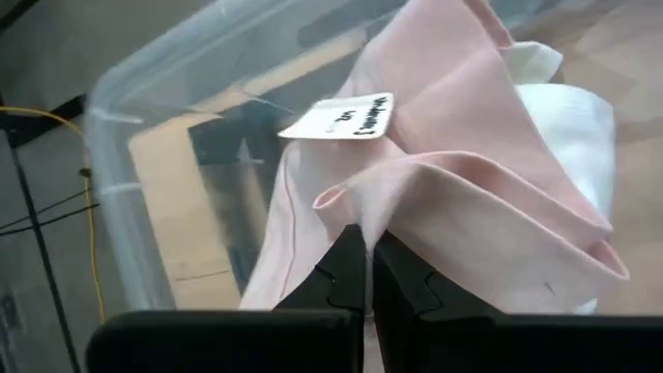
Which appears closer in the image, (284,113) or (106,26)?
(284,113)

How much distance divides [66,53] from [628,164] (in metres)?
2.276

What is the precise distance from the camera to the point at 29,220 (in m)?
1.988

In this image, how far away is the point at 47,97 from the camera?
182.1 cm

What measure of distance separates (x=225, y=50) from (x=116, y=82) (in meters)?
0.059

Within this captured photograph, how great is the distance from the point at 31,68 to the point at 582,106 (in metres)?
2.554

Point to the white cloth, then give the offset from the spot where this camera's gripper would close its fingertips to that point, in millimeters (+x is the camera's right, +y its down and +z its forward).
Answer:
[570,114], offset (85, -49, 24)

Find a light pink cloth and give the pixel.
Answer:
(467, 155)

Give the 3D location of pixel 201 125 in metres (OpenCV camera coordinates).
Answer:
(-0.128, -0.061, 0.323)

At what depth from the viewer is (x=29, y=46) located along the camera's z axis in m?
1.835

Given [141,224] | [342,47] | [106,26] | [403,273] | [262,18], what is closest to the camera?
[403,273]

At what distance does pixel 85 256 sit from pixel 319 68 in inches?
82.25

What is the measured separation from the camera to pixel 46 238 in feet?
6.382

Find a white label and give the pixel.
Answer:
[337,118]

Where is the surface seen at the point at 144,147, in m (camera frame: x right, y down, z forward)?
(-0.204, -0.045, 0.359)

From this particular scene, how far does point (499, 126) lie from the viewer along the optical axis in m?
0.129

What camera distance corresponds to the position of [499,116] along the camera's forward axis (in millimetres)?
129

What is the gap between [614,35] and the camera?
0.194m

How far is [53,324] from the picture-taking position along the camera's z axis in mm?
1989
